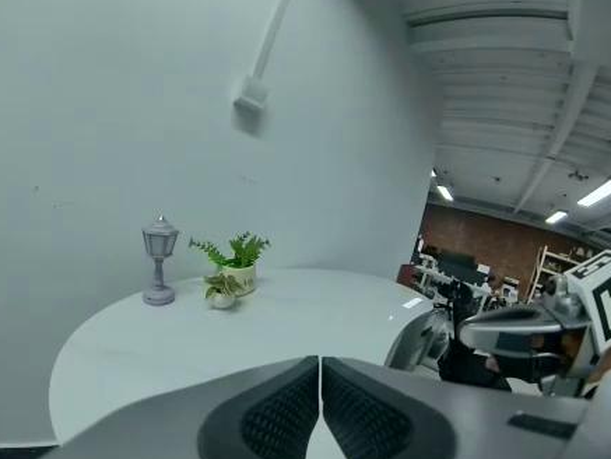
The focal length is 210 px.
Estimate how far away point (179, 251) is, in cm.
56.5
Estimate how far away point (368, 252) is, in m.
1.424
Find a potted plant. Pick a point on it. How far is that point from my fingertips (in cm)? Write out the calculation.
Where the fingertips would meet: at (335, 350), depth ≈ 11.0 cm
Potted plant: at (223, 288), depth ≈ 44.8 cm
Forward = object depth - fingertip depth = 44.8 - 11.0 = 33.8 cm
Right of the fingertips ≈ -23.0 cm
Down from the fingertips ≈ 2.6 cm
Distance = √(forward² + right² + down²) = √(33.8² + (-23.0)² + 2.6²) = 41.0 cm
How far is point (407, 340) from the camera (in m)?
1.856
